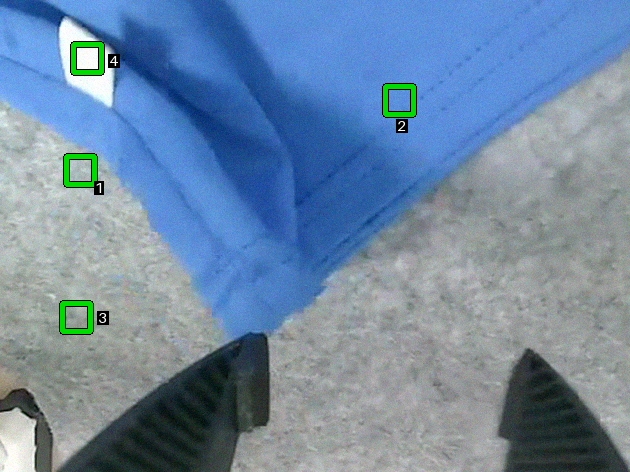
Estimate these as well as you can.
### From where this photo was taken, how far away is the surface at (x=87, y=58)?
16.5 cm

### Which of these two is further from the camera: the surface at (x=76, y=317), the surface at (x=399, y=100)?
The surface at (x=76, y=317)

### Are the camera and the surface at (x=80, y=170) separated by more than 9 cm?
Yes

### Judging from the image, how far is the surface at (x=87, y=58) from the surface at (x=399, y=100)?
8.5 cm

